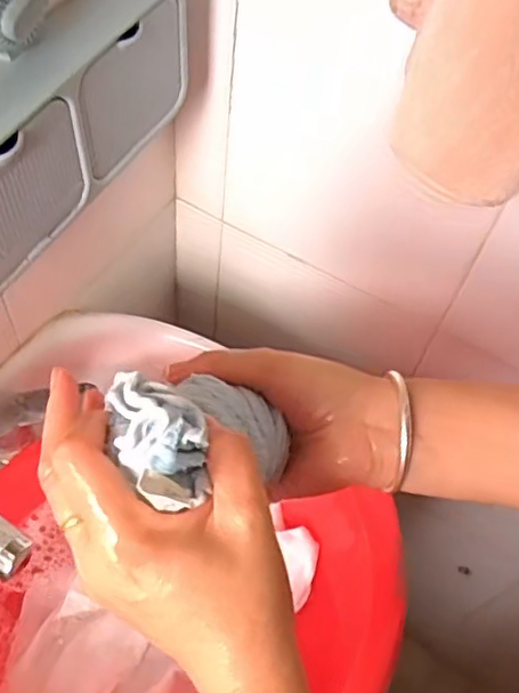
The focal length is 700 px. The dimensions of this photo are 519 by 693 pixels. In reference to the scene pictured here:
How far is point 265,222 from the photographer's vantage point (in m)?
0.735

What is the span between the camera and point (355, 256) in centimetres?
70.8

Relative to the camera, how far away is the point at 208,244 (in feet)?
2.629

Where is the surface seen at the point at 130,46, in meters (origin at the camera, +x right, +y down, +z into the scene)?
(-0.089, -0.204, 0.495)

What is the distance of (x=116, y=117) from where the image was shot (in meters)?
0.525

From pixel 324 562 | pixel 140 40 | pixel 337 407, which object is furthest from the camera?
pixel 324 562

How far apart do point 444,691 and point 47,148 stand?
1232mm

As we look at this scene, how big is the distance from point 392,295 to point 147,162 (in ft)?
0.928

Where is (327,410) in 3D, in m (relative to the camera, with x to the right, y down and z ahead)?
(0.035, 0.034, 0.365)

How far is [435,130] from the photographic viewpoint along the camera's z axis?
43.6 centimetres

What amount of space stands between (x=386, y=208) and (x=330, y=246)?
3.09 inches

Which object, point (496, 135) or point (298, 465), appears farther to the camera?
point (496, 135)

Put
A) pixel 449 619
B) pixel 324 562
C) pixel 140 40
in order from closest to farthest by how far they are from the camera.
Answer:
pixel 140 40
pixel 324 562
pixel 449 619

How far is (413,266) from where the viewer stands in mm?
683

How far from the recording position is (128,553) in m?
0.252

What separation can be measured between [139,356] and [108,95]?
246 millimetres

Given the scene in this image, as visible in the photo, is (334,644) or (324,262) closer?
(334,644)

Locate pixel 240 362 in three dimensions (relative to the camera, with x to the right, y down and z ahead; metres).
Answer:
(-0.010, 0.009, 0.366)

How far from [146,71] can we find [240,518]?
0.378m

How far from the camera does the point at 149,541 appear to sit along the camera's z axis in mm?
253

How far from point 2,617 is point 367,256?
466mm

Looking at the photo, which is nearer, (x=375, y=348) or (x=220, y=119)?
(x=220, y=119)

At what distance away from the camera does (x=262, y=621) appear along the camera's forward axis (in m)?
0.263
